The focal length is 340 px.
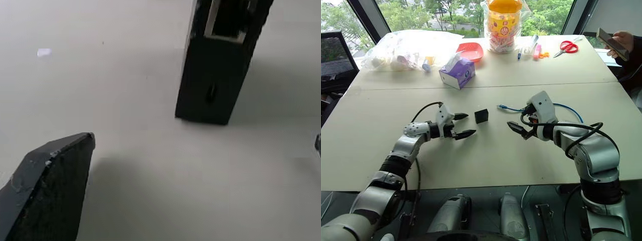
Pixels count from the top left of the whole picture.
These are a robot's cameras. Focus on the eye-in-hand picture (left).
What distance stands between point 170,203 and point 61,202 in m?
0.04

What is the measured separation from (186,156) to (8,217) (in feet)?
0.20

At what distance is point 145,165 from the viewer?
0.11 meters

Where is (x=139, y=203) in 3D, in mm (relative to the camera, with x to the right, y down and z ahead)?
(-6, 24, 100)

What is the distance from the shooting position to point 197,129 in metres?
0.12

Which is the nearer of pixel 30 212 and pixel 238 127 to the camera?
pixel 30 212

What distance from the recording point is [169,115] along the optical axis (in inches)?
4.85

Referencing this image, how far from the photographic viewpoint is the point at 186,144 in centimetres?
11.5

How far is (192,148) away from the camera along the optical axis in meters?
0.11

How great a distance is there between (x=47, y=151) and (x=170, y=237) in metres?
0.04

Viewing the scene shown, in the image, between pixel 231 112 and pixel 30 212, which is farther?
pixel 231 112

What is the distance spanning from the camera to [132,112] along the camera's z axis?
12.4 cm

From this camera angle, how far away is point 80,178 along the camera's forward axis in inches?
3.67

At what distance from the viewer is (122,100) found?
127mm

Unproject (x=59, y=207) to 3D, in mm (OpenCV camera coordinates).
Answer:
(-22, 19, 74)

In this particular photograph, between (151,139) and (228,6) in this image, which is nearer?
(228,6)

